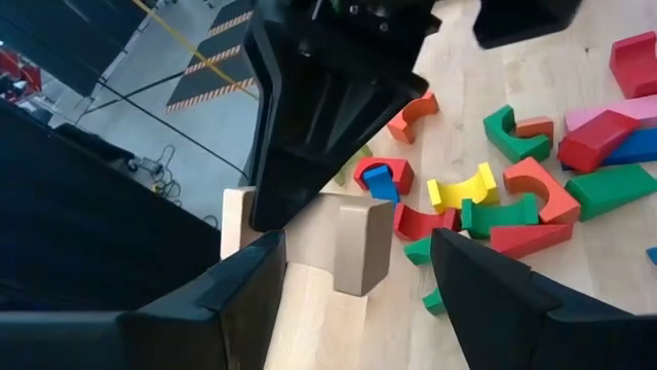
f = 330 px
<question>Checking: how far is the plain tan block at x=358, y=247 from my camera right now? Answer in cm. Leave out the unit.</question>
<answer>11.5</answer>
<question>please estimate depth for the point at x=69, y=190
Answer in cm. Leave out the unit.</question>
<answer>112.8</answer>
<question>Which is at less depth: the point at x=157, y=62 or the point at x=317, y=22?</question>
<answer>point at x=317, y=22</answer>
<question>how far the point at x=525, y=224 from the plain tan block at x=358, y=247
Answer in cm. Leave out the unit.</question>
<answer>22.3</answer>
